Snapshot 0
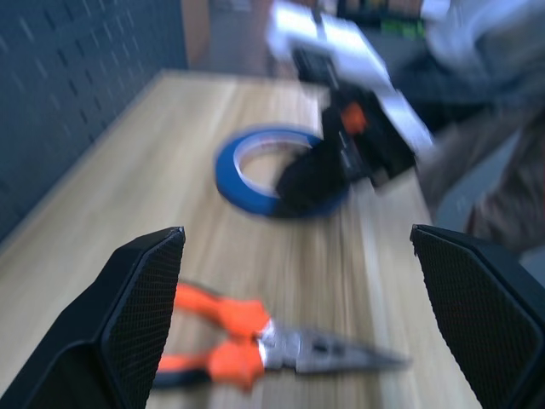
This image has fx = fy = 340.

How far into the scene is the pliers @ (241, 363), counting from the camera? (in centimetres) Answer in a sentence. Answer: In this image, the depth of the pliers @ (241, 363) is roughly 15.9 centimeters.
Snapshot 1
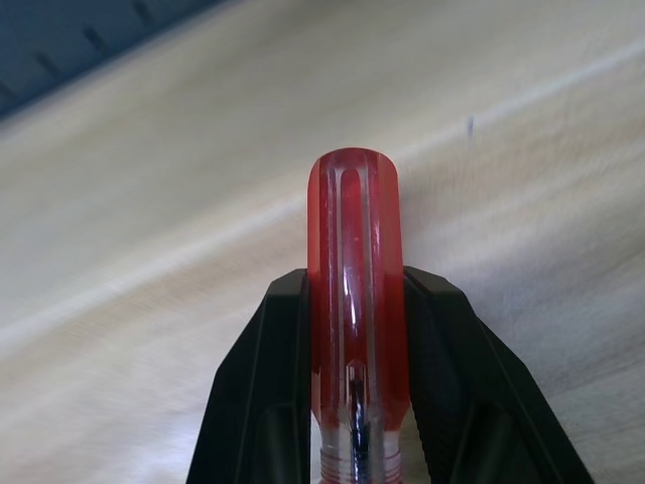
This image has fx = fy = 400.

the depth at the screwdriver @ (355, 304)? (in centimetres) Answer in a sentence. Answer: The depth of the screwdriver @ (355, 304) is 8.4 centimeters.
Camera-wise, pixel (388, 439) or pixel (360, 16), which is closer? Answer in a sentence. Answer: Of pixel (388, 439) and pixel (360, 16), the camera is closer to pixel (388, 439).
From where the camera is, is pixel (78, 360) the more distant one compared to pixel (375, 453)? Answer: Yes
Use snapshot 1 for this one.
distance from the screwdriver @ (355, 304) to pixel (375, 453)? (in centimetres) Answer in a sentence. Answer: In the real scene, the screwdriver @ (355, 304) and pixel (375, 453) are separated by 3.0 centimeters, point to point.
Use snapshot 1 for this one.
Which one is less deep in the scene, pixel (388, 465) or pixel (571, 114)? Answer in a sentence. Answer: Weighing pixel (388, 465) against pixel (571, 114) for camera distance, the nearer is pixel (388, 465).
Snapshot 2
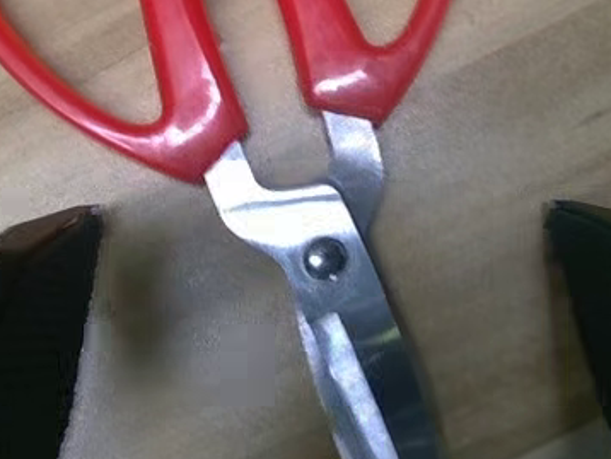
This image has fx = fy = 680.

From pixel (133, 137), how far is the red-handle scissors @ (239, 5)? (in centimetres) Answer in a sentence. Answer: The 3D distance between pixel (133, 137) and the red-handle scissors @ (239, 5) comes to 2.8 centimeters.
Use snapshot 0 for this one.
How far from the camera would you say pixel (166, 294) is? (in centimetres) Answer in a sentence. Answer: The estimated depth of pixel (166, 294) from the camera is 8.6 centimeters.
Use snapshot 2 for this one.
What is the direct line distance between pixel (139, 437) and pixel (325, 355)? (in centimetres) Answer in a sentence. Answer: Measured in 3D, the distance from pixel (139, 437) to pixel (325, 355) is 3.2 centimeters.
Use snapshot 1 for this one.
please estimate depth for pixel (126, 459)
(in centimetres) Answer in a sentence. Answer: The distance between the lens and pixel (126, 459) is 13.0 centimeters.
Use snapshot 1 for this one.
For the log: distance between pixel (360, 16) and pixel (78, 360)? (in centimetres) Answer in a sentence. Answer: The segment joining pixel (360, 16) and pixel (78, 360) has a length of 17.0 centimeters.
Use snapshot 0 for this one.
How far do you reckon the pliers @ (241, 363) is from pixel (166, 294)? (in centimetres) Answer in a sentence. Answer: Pixel (166, 294) lies at a distance from the pliers @ (241, 363) of about 9.1 centimeters.
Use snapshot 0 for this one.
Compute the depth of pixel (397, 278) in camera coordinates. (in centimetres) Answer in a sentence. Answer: Looking through the camera, pixel (397, 278) is about 21.2 centimeters away.
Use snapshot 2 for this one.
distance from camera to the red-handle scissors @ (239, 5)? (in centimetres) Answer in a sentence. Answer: The estimated depth of the red-handle scissors @ (239, 5) from the camera is 10.7 centimeters.
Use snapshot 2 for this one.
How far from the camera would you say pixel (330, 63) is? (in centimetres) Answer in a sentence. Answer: The depth of pixel (330, 63) is 9.9 centimeters.
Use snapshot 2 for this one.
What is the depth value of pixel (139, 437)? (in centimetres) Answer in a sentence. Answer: From the lens, pixel (139, 437) is about 10.5 centimeters away.
